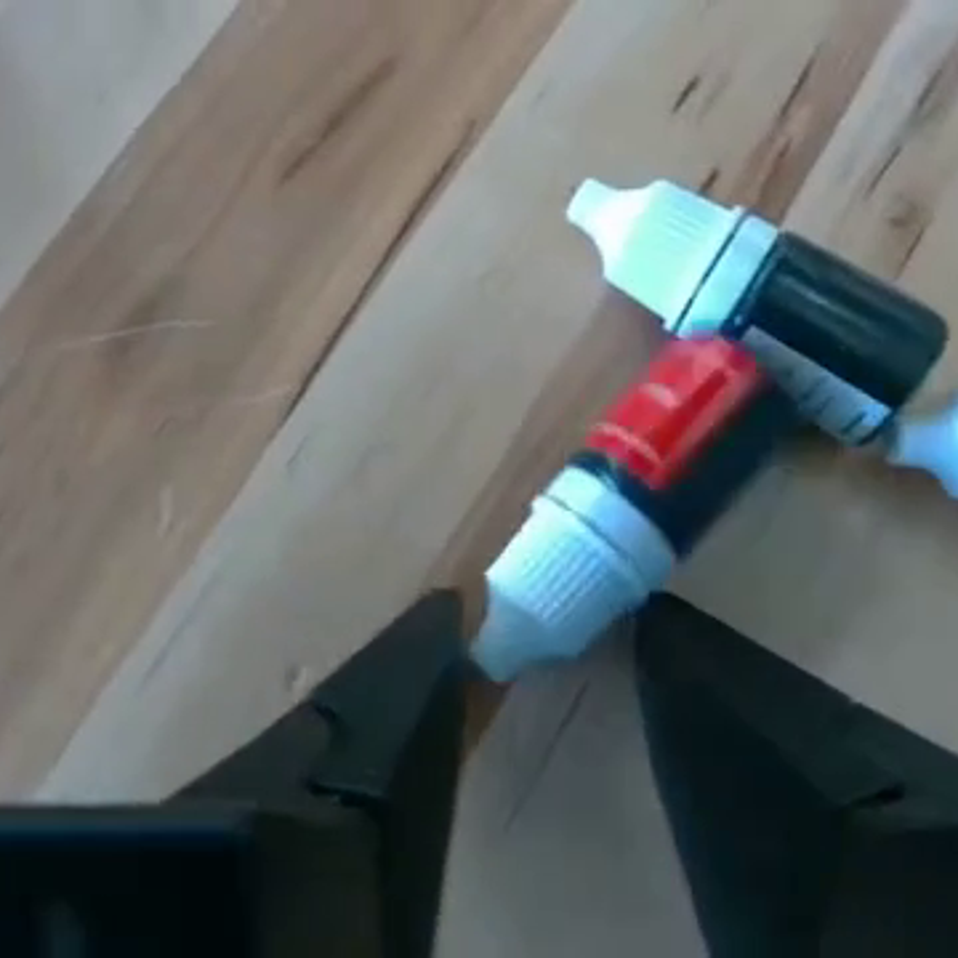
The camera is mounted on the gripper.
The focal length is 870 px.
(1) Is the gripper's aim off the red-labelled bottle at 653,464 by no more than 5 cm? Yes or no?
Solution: Yes.
